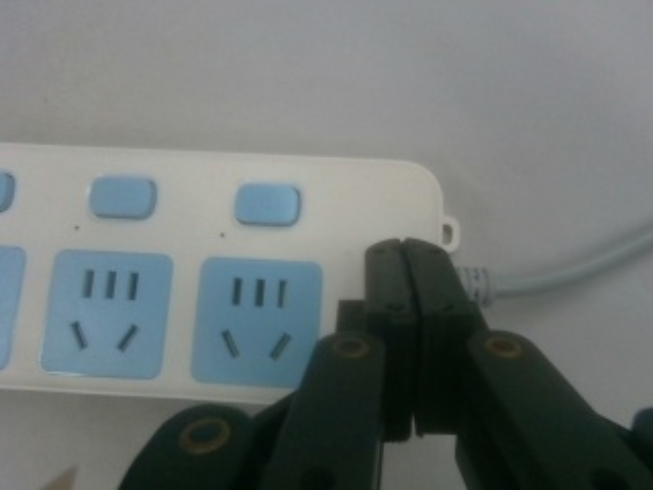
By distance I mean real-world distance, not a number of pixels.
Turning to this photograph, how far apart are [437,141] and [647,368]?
10.5cm

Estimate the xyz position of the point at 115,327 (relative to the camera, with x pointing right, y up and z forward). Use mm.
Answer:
(-58, -23, 127)

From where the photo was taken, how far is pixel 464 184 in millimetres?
154

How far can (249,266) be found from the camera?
4.98 inches

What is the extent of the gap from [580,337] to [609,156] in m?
0.066

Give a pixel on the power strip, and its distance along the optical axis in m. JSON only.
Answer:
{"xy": [186, 276], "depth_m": 0.127}

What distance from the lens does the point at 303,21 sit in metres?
0.168

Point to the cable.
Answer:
(643, 235)

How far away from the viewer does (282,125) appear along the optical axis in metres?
0.163

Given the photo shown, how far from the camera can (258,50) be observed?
0.168m

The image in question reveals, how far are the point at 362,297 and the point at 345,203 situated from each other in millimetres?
27

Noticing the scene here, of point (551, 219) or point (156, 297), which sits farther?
point (551, 219)

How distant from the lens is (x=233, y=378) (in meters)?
0.122

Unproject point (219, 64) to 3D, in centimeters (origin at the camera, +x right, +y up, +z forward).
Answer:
(-4.0, 6.7, 16.8)

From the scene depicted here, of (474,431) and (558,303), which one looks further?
(558,303)

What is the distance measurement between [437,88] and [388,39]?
0.026 meters

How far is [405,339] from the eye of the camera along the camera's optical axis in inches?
3.02

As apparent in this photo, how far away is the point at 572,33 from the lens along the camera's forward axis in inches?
6.23

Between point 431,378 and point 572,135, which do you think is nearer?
point 431,378
